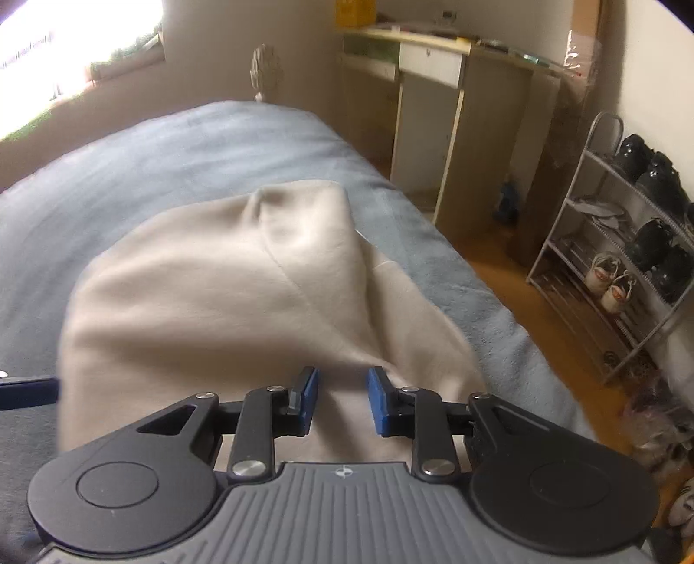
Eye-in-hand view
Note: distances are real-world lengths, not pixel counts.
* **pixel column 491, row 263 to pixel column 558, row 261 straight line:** 0.241m
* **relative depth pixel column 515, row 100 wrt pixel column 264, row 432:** 0.634m
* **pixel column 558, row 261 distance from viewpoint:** 0.852m
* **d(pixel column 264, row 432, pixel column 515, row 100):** 1.005m
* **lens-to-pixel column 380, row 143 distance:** 1.350m
